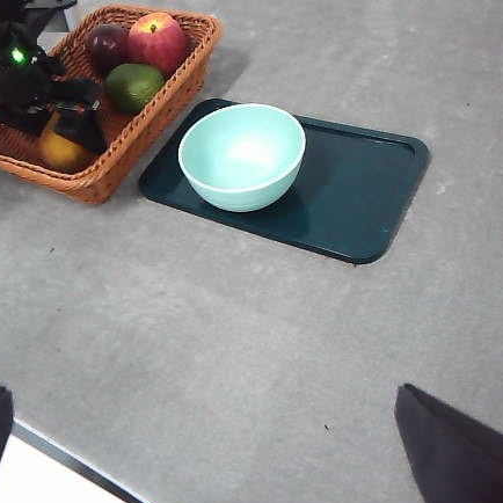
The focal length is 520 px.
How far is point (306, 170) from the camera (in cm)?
53.5
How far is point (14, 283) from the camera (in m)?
0.520
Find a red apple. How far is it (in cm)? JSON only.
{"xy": [157, 39], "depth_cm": 59.5}
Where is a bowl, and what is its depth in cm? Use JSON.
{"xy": [242, 153], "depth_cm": 54.1}
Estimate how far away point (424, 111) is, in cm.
55.5
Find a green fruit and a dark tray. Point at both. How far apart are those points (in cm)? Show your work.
Green fruit: pixel (131, 84), depth: about 58.2 cm
Dark tray: pixel (342, 209), depth: about 49.6 cm
Gap in the image plane: about 26.0 cm
Depth gap = 58.2 - 49.6 = 8.6 cm
Straight-line distance = sqrt(gap in the image plane^2 + depth gap^2) = sqrt(26.0^2 + 8.6^2) = 27.4 cm
